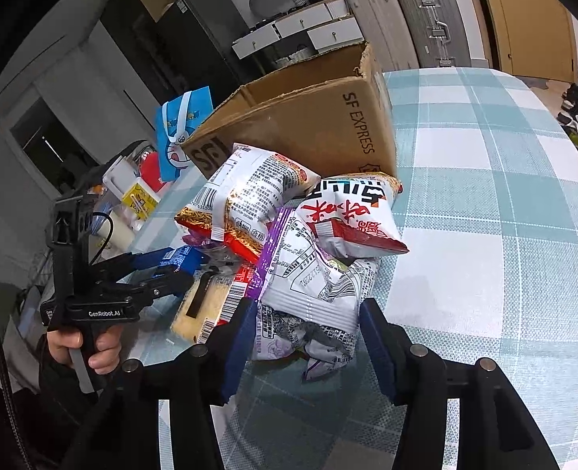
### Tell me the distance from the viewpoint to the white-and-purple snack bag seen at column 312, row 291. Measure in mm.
Roughly 117 mm

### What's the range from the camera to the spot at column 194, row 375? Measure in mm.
Roughly 62 mm

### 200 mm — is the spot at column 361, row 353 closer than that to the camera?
Yes

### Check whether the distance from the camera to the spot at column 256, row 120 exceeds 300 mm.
No

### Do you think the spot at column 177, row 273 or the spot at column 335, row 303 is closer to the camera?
The spot at column 335, row 303

